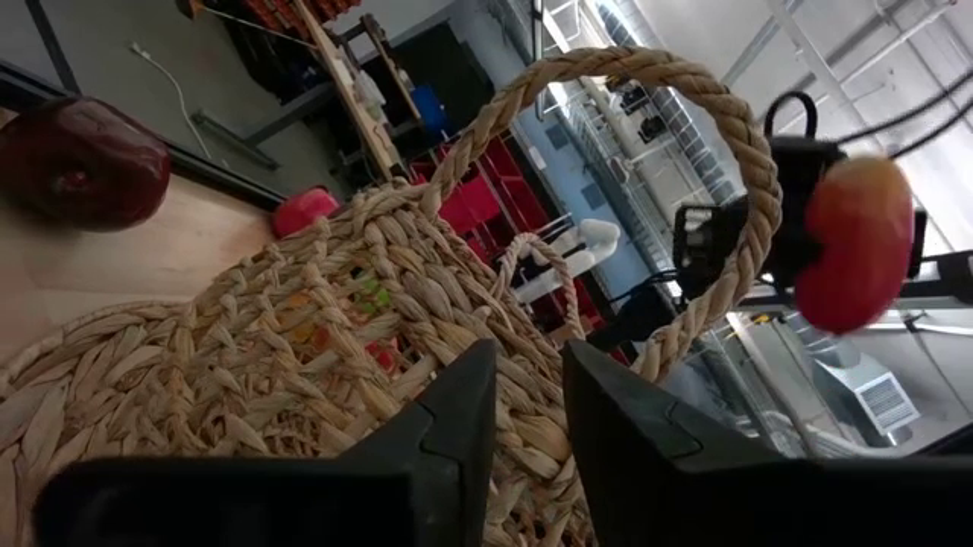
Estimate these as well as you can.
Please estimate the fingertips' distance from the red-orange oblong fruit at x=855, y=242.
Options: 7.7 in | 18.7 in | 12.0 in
12.0 in
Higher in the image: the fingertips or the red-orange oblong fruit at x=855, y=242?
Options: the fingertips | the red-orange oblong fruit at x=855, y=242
the red-orange oblong fruit at x=855, y=242
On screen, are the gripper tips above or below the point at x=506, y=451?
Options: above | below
above
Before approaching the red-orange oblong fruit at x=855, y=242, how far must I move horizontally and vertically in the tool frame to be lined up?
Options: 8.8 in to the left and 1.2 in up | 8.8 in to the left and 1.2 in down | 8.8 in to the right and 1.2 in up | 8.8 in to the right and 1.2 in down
8.8 in to the right and 1.2 in down
